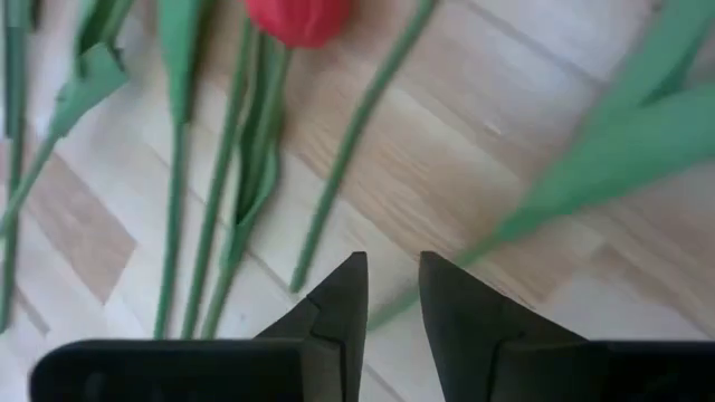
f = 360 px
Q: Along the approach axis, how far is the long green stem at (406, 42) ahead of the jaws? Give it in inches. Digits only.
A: 1.6
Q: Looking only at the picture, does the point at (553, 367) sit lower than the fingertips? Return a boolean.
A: true
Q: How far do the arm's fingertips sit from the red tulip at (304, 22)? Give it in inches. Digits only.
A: 3.1
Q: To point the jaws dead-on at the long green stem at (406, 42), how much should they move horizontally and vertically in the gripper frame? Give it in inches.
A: right by 0.2 / up by 2.5
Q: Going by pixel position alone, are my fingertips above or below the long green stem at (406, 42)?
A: below
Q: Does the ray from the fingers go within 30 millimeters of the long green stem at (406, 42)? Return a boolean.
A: false
